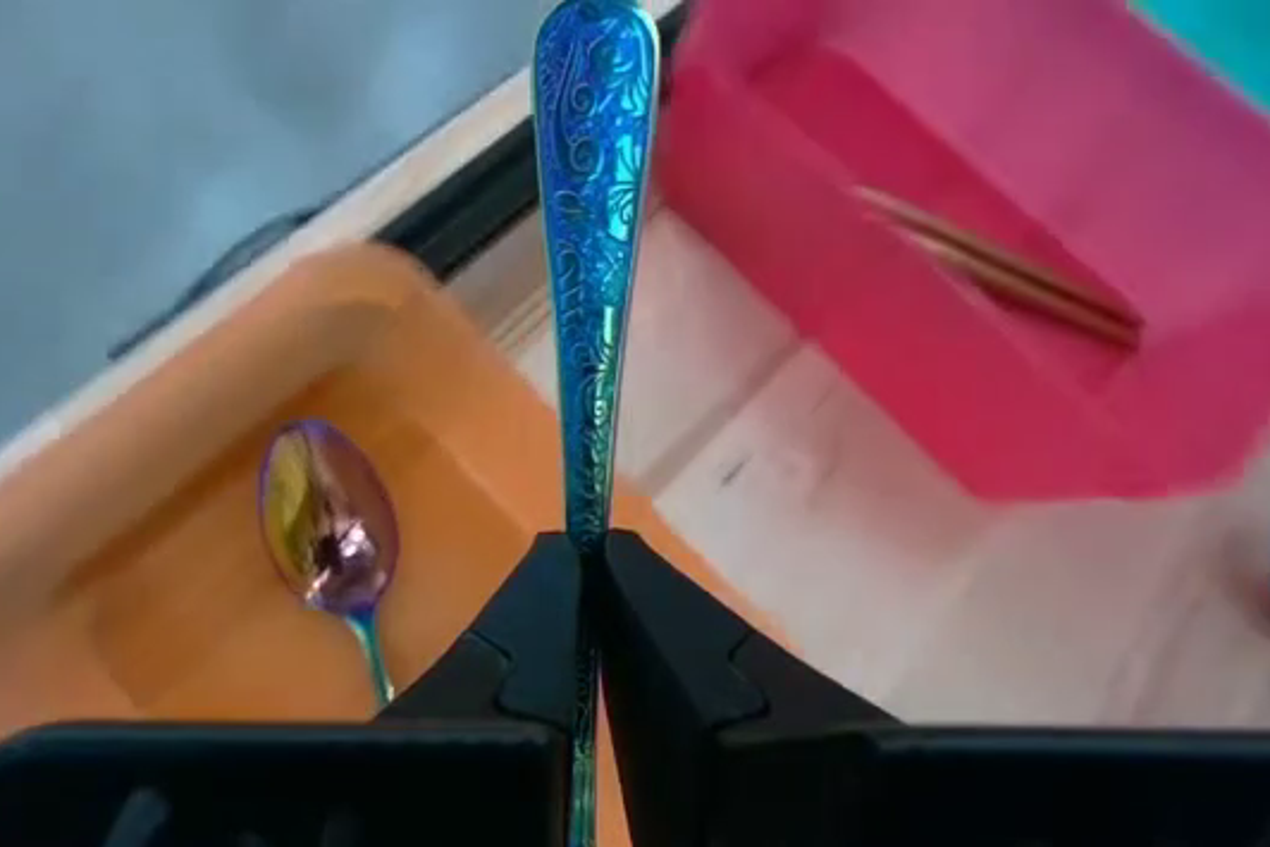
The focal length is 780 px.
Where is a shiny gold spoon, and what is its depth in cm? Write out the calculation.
Location: (323, 502)
Edges: (292, 586), (396, 534)
Apparent span = √((396 - 292)² + (586 - 534)²) = 116 px
Actual span ≈ 3.1 cm
Distance = focal length · actual span / apparent span = 780 · 3.1 / 116 = 20.8 cm
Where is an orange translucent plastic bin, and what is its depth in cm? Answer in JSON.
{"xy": [91, 604], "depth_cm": 20.4}
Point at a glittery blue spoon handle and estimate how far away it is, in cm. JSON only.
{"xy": [600, 44], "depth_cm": 8.6}
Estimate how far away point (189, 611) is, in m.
0.209
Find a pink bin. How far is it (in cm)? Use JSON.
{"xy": [1020, 110], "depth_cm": 27.2}
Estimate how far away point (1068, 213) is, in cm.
28.1
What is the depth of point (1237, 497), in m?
0.260
